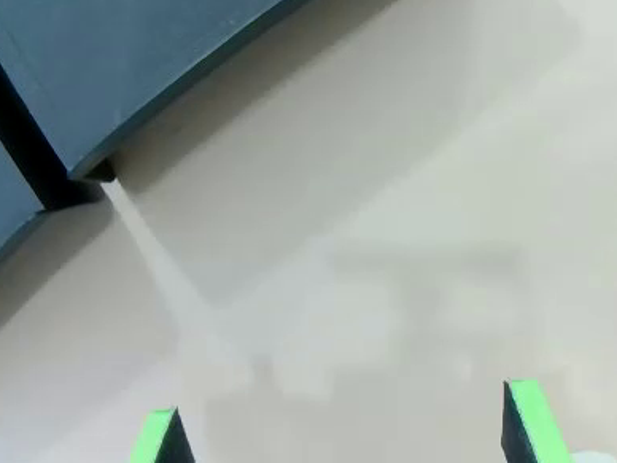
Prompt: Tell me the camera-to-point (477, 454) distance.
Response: approximately 9.1 inches

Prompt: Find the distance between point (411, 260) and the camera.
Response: approximately 9.7 inches

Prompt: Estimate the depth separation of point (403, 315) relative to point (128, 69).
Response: approximately 1.4 inches

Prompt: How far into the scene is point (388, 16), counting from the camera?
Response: approximately 10.3 inches

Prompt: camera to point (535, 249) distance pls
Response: approximately 9.3 inches

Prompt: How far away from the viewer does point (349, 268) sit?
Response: approximately 9.9 inches

